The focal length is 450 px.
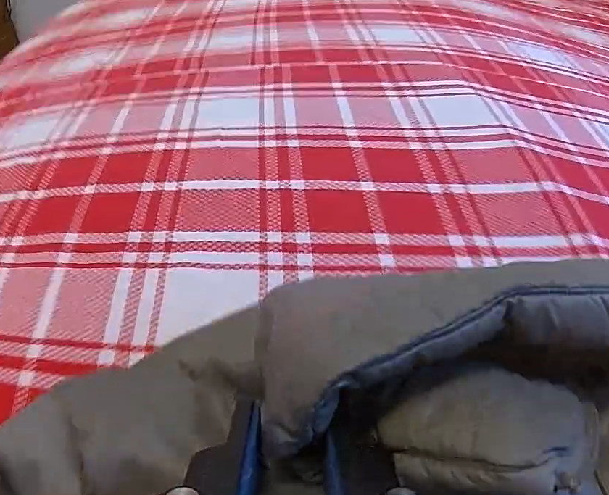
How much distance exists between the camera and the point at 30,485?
0.335 ft

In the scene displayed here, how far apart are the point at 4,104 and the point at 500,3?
65.6 centimetres

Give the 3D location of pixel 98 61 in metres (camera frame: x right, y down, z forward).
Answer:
(-0.211, -0.200, 0.407)

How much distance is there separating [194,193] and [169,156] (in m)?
0.046

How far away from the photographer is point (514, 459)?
0.342 feet

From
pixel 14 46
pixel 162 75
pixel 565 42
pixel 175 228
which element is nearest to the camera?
pixel 175 228

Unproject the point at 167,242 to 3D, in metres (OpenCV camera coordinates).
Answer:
(-0.067, -0.003, 0.214)

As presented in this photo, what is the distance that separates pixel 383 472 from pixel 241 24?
0.474 m

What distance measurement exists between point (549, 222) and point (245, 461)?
0.678ft

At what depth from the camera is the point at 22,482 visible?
0.103 m

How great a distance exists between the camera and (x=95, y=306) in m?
0.187

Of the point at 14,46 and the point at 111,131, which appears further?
the point at 14,46

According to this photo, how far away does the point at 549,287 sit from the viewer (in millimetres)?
122

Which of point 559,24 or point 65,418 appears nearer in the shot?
point 65,418

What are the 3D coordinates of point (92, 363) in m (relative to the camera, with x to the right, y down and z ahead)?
(-0.088, 0.047, 0.167)

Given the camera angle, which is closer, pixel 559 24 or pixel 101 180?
pixel 101 180

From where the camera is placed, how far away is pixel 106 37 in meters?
0.471

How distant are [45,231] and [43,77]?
0.924 feet

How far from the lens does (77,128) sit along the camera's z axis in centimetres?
30.4

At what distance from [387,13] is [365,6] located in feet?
0.125

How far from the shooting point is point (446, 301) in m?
0.121

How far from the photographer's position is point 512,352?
0.397ft

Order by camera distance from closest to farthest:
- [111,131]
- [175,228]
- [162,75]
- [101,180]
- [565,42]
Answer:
[175,228] < [101,180] < [111,131] < [162,75] < [565,42]
